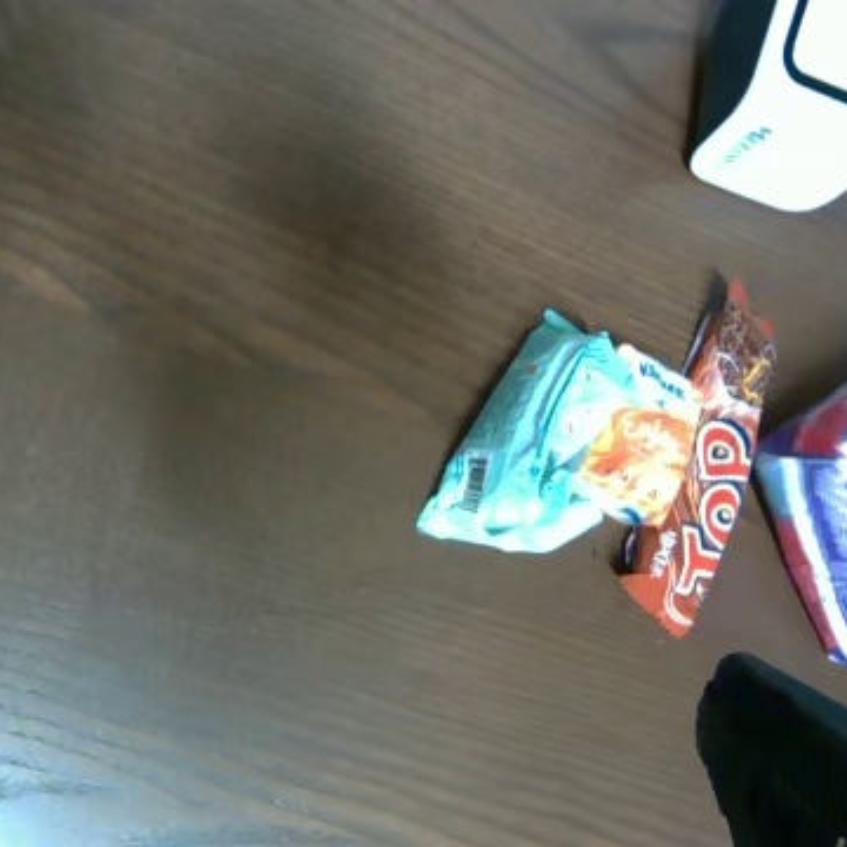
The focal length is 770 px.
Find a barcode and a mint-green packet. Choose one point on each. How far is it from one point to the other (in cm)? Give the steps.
Barcode: at (476, 459), depth ≈ 33.6 cm
Mint-green packet: at (511, 504), depth ≈ 32.0 cm
Gap across the image ≈ 2.2 cm
Depth gap = 33.6 - 32.0 = 1.6 cm
Straight-line distance = √(gap across the image² + depth gap²) = √(2.2² + 1.6²) = 2.7 cm
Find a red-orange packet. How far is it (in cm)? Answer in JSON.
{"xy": [674, 551], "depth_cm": 35.2}
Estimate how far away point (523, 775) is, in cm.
33.8
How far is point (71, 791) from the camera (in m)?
0.29
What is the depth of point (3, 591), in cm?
30.0
